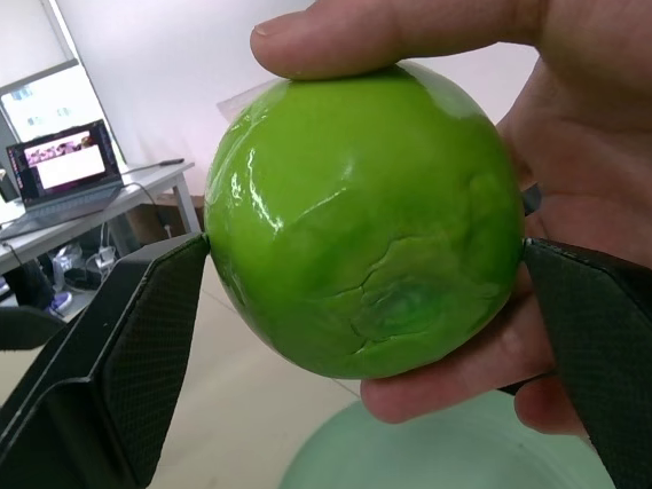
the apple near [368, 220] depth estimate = 8.1 centimetres
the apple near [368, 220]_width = 6.8 centimetres
